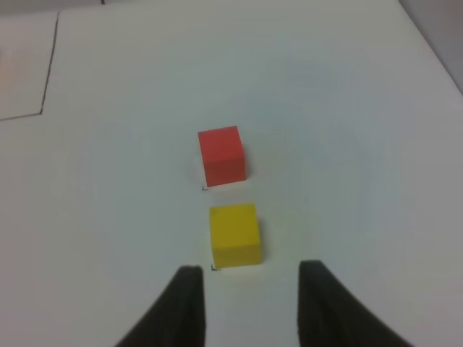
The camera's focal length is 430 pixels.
For the red cube at pixel 221,154 to reach the yellow cube at pixel 235,235, which vertical direction in the image does it need to move? down
So, are my fingers currently right of the red cube at pixel 221,154? yes
